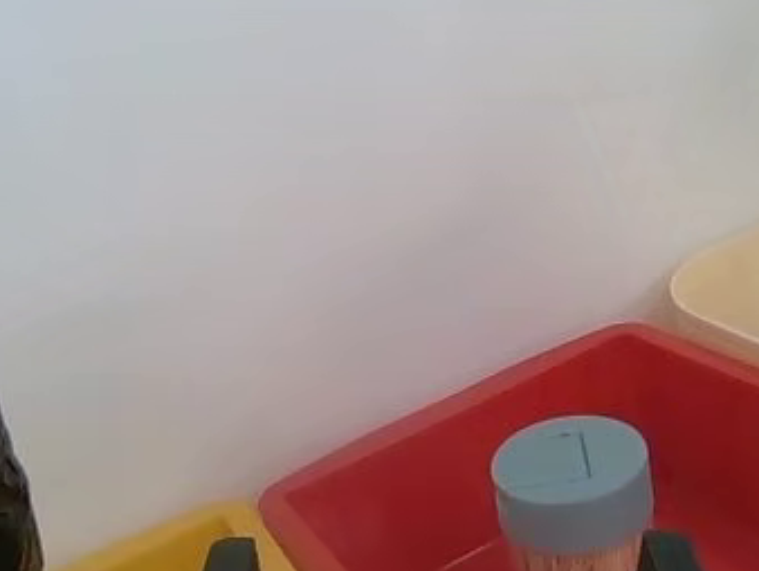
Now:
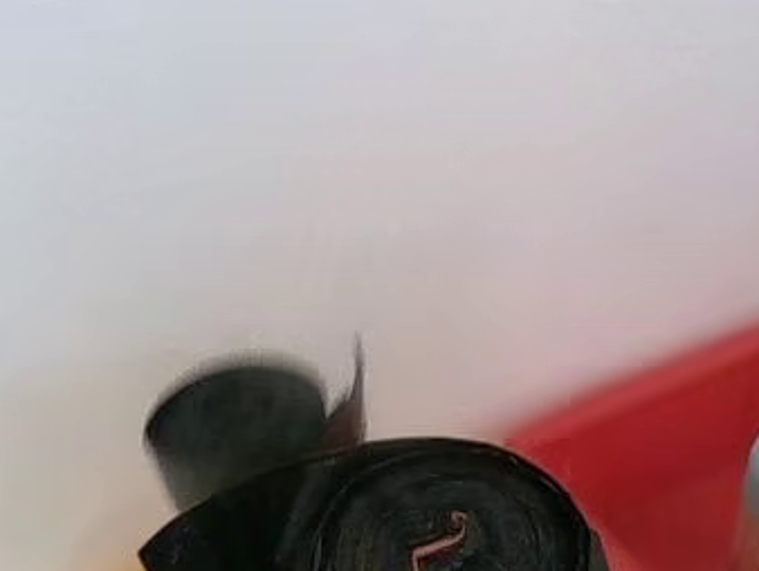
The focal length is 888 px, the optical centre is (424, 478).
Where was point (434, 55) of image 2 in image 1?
[76, 91]
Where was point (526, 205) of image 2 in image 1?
[226, 237]
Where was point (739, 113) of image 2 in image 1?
[454, 133]
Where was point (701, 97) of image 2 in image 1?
[404, 119]
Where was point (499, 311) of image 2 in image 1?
[226, 350]
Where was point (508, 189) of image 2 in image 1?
[200, 222]
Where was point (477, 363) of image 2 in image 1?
[217, 408]
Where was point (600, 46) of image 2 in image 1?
[270, 74]
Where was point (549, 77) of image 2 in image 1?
[218, 108]
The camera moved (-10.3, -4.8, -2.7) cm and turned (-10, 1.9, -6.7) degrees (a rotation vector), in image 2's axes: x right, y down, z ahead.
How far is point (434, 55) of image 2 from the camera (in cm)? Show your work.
Same point in image 1: (76, 91)
Lens distortion: small
Corrected for the turn = (76, 91) rotated by (10, -1.9, 6.7) degrees = (66, -164)
Parallax in x = 66 - 434 = -368 px
Pixels from centre = 66 - 424 = -358 px
Depth = (focal length × move right - pixels from centre × move ahead) / parallax = (888 × (-10.3) - (-358) × (-2.7)) / (-368) = (-9146.4 - 966.6) / (-368) = -10113 / (-368) = 27.5 cm
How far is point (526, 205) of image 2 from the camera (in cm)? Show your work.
Same point in image 1: (226, 237)
Lens distortion: small
Corrected for the turn = (226, 237) rotated by (10, -1.9, 6.7) degrees = (221, 32)
Parallax in x = 221 - 526 = -305 px
Pixels from centre = 221 - 424 = -203 px
Depth = (focal length × move right - pixels from centre × move ahead) / parallax = (888 × (-10.3) - (-203) × (-2.7)) / (-305) = (-9146.4 - 548.1) / (-305) = -9694.5 / (-305) = 31.8 cm
